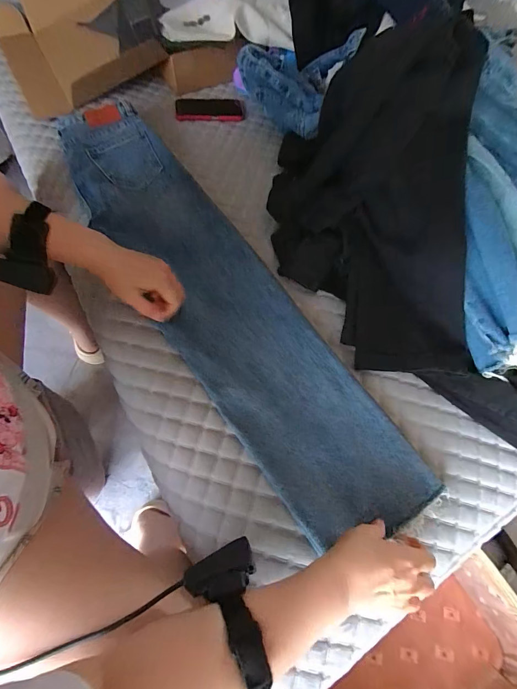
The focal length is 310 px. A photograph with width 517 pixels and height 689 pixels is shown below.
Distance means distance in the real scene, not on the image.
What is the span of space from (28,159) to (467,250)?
2.892 feet

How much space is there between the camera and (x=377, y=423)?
44.6cm

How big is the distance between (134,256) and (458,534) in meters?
0.58

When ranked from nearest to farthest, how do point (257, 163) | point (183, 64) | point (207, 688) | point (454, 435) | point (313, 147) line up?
point (207, 688) < point (454, 435) < point (313, 147) < point (257, 163) < point (183, 64)

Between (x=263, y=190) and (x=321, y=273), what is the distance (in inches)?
9.78

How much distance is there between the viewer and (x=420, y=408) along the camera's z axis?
0.48 metres

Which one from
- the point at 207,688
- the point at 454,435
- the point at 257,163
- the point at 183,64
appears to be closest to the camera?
the point at 207,688

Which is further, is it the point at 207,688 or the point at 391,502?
the point at 391,502

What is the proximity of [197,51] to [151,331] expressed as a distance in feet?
2.29

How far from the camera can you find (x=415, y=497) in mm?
406

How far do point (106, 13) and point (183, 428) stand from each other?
1.03m

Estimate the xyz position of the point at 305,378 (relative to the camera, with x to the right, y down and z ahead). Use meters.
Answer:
(0.072, 0.052, 0.472)

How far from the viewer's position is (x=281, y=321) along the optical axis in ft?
1.67

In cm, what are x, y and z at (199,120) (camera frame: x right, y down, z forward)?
(-14.4, -54.3, 75.4)

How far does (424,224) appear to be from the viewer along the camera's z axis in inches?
18.93

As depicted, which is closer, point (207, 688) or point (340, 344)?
point (207, 688)

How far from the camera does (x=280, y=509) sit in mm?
401

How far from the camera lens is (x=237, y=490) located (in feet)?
1.34

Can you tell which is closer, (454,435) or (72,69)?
(454,435)

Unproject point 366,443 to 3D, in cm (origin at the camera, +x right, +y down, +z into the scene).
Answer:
(15.3, 13.9, 43.7)

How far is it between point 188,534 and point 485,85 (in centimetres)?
84.4

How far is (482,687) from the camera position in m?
0.64

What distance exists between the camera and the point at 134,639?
27.8 centimetres
